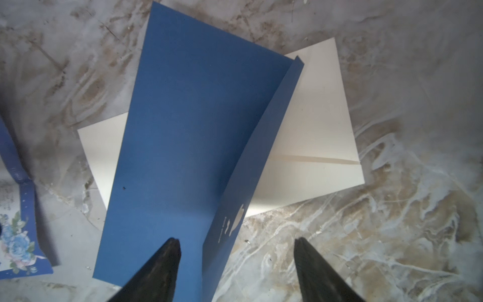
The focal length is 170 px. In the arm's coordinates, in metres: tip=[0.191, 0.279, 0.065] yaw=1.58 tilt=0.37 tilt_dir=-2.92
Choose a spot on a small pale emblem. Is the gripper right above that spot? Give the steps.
Small pale emblem: pixel (236, 219)
Going straight down, the gripper lands at: (242, 218)
Gap right in the picture ≈ -0.004 m
Gap up in the picture ≈ 0.001 m
Picture right, in the arm's axes = (cos(yaw), sin(yaw)) = (cos(1.58), sin(1.58)) = (-0.009, 1.000)
Picture up, in the arm's axes = (-sin(yaw), cos(yaw)) = (-1.000, -0.009)
Move = gap right × picture right + gap up × picture up = -0.004 × (-0.009, 1.000) + 0.001 × (-1.000, -0.009) = (-0.001, -0.004) m
New position = tip + move = (0.191, 0.279) + (-0.001, -0.004) = (0.190, 0.275) m
Distance to move = √((-0.001)² + (-0.004)²) = 0.004 m
Lined up (within 0.02 m)? 0.004 < 0.02, so yes
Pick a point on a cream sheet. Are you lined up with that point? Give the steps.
Cream sheet: pixel (313, 130)
Going straight down, the gripper lands at: (242, 218)
Gap right in the picture ≈ 0.056 m
Gap up in the picture ≈ 0.060 m
Picture right, in the arm's axes = (cos(yaw), sin(yaw)) = (cos(1.58), sin(1.58)) = (-0.009, 1.000)
Picture up, in the arm's axes = (-sin(yaw), cos(yaw)) = (-1.000, -0.009)
Move = gap right × picture right + gap up × picture up = 0.056 × (-0.009, 1.000) + 0.060 × (-1.000, -0.009) = (-0.061, 0.055) m
New position = tip + move = (0.191, 0.279) + (-0.061, 0.055) = (0.130, 0.334) m
Distance to move = √((-0.061)² + 0.055²) = 0.082 m
Lined up (within 0.02 m)? 0.082 ≥ 0.02, so no
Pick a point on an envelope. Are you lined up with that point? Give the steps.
Envelope: pixel (188, 130)
Going straight down, the gripper lands at: (242, 218)
Gap right in the picture ≈ -0.043 m
Gap up in the picture ≈ 0.059 m
Picture right, in the arm's axes = (cos(yaw), sin(yaw)) = (cos(1.58), sin(1.58)) = (-0.009, 1.000)
Picture up, in the arm's axes = (-sin(yaw), cos(yaw)) = (-1.000, -0.009)
Move = gap right × picture right + gap up × picture up = -0.043 × (-0.009, 1.000) + 0.059 × (-1.000, -0.009) = (-0.059, -0.044) m
New position = tip + move = (0.191, 0.279) + (-0.059, -0.044) = (0.132, 0.235) m
Distance to move = √((-0.059)² + (-0.044)²) = 0.074 m
Lined up (within 0.02 m)? 0.074 ≥ 0.02, so no
